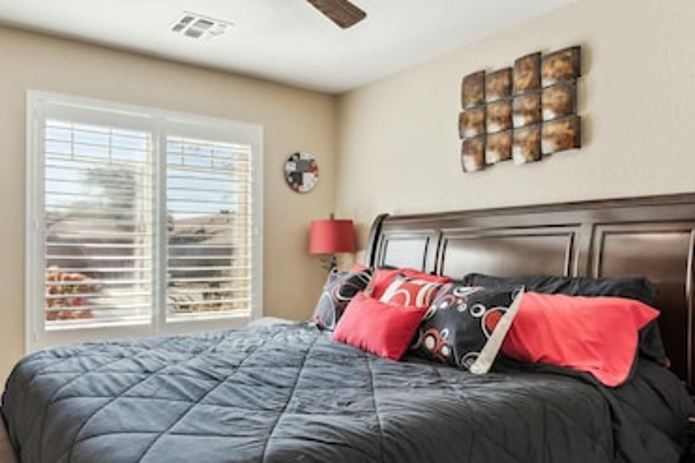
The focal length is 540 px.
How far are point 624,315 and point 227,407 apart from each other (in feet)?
5.25

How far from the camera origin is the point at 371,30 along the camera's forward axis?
3.43m

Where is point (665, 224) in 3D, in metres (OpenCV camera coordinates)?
(1.43, -0.03, 2.59)

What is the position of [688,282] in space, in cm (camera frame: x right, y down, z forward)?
(145, 22, 245)

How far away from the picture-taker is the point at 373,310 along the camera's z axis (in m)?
2.56

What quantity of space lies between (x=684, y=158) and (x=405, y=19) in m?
1.64

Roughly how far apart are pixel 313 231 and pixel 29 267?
2.03 meters

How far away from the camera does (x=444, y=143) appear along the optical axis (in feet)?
12.4

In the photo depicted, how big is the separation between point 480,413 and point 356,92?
3478mm

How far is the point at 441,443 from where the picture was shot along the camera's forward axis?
4.60 feet

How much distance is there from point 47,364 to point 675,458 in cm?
236

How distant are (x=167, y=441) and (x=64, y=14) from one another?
279 centimetres

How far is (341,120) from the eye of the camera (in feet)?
15.6

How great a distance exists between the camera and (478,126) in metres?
3.51

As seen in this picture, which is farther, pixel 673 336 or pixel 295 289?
pixel 295 289

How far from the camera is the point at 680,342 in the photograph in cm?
245

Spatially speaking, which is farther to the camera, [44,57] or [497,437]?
[44,57]

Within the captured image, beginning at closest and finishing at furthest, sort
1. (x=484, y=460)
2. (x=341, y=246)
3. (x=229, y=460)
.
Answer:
(x=229, y=460)
(x=484, y=460)
(x=341, y=246)

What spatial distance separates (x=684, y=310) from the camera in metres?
2.45

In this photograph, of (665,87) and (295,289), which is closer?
(665,87)

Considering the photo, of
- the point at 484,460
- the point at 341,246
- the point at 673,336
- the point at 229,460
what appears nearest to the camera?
the point at 229,460

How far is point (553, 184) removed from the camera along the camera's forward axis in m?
3.15

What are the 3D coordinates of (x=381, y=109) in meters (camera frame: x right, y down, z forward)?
(0.25, -0.95, 4.35)
